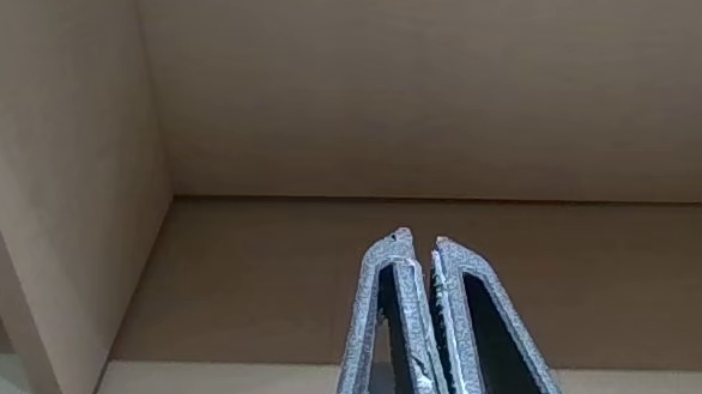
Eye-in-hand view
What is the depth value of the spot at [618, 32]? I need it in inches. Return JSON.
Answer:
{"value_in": 44.8}
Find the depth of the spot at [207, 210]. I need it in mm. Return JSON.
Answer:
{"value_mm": 1318}
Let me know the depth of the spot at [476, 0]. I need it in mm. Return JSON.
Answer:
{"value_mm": 1129}
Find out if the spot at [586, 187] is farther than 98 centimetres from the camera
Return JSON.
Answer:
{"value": true}
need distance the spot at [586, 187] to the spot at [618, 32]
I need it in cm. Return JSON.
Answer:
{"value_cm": 26.7}
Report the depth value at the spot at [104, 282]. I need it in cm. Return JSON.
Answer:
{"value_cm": 103.9}
